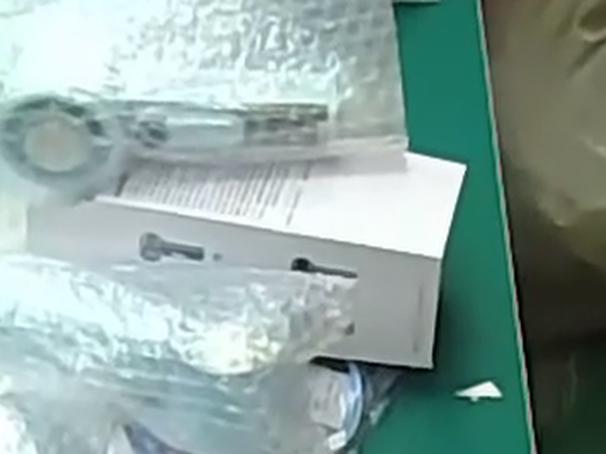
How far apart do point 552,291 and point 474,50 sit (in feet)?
1.936

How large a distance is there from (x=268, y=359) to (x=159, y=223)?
0.090 metres

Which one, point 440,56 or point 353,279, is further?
point 440,56

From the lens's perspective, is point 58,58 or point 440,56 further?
point 440,56

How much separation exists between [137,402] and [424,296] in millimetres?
135

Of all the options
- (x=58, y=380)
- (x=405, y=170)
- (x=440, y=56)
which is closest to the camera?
(x=58, y=380)

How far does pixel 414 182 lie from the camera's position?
23.76 inches

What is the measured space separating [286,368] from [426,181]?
0.396ft

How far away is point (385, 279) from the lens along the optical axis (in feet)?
1.882

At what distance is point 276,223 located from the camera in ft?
1.934

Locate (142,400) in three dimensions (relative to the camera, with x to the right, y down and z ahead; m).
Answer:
(-0.069, 0.074, 0.552)

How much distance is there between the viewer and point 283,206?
1.940 feet

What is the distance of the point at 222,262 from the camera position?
0.591 meters

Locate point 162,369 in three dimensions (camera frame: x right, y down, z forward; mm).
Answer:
(-59, 60, 543)

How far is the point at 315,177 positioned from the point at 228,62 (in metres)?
0.067

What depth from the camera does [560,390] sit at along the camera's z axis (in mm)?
1488

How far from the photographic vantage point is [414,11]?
0.802m

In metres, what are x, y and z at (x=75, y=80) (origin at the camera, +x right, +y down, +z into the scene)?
(-0.099, -0.064, 0.563)

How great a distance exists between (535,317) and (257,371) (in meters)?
0.870

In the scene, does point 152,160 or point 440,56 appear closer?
point 152,160

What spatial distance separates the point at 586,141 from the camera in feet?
4.369

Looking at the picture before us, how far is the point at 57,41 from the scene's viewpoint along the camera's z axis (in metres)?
0.567

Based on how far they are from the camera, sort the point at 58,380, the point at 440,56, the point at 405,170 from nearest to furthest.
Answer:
the point at 58,380
the point at 405,170
the point at 440,56
